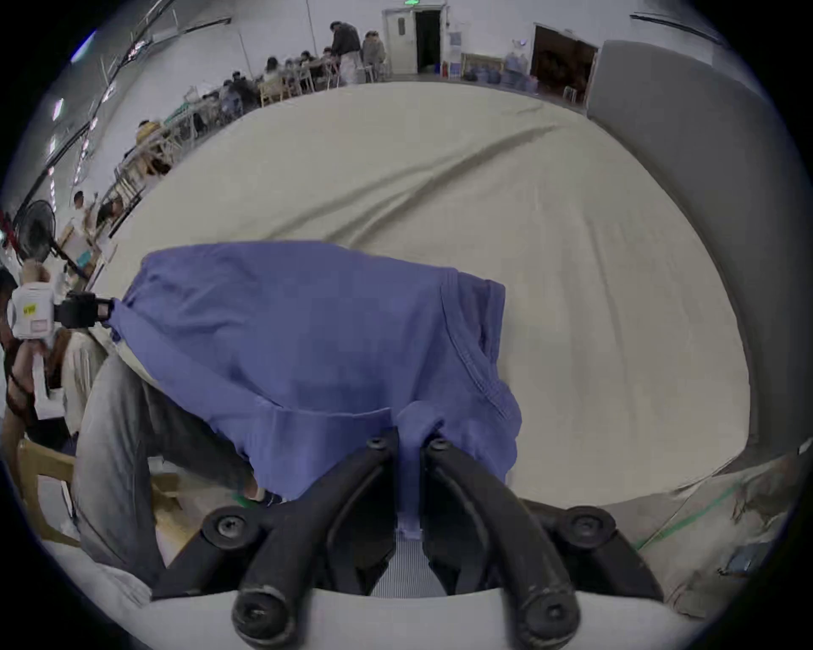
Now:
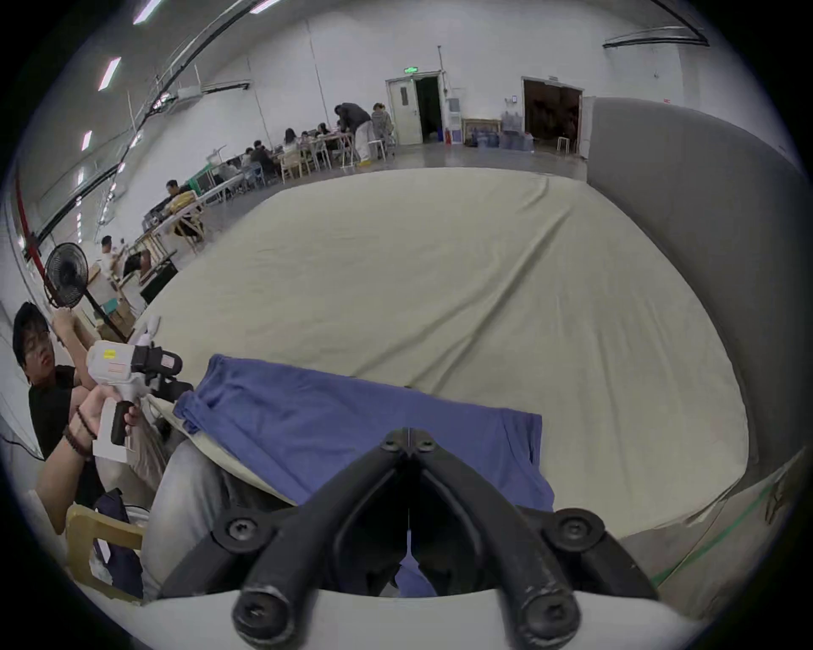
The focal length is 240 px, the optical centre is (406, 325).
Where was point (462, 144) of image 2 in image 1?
[460, 78]
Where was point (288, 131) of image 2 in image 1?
[271, 59]
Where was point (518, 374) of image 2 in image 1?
[477, 239]
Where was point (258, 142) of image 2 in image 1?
[237, 73]
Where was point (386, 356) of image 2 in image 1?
[308, 219]
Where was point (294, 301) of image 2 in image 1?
[232, 188]
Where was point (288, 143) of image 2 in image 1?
[270, 72]
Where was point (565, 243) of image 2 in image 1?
[552, 144]
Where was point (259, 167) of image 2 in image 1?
[237, 97]
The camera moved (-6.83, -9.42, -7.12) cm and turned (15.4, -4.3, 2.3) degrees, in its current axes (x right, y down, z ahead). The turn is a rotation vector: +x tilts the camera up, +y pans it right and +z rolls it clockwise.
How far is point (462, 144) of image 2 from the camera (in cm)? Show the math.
In image 1: (460, 78)
Lens distortion: too large to triangulate
Depth ≈ 503.0 cm
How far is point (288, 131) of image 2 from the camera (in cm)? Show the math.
In image 1: (271, 59)
Lens distortion: too large to triangulate
Depth ≈ 366.3 cm
